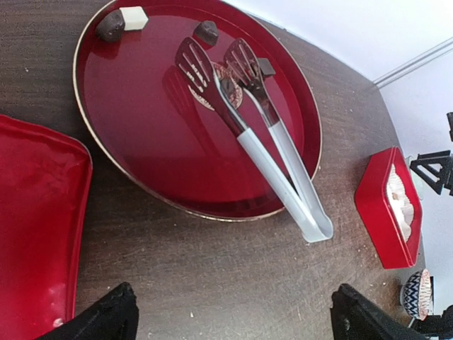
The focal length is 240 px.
To reach the chocolate at (110, 28), the hand has to go left.
The side offset from the fingertips to the red plate at (172, 144) works out to 56 mm to the left.
For the jaws to point directly at the red plate at (172, 144), the camera frame direction is up.
In the gripper's forward direction, the gap from the tips to the red box at (397, 254) measures 188 mm.
